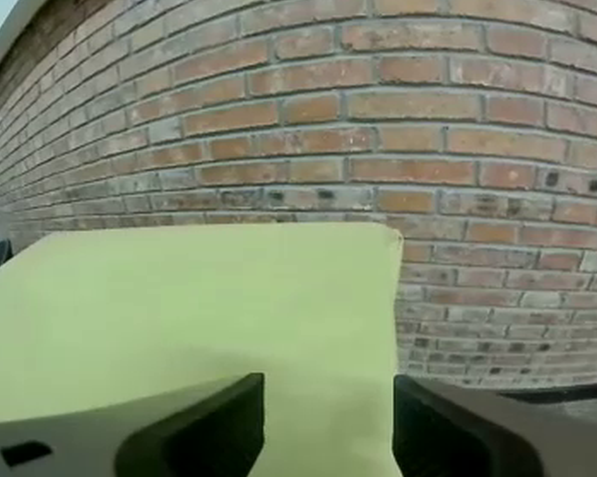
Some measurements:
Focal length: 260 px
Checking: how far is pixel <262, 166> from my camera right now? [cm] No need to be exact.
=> 55 cm
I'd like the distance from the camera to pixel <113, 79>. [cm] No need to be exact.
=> 56 cm
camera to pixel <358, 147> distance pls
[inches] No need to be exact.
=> 18 in
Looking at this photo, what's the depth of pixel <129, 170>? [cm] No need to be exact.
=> 68 cm
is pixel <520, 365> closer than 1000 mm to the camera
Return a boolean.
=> true
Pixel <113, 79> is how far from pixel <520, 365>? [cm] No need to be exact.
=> 139 cm
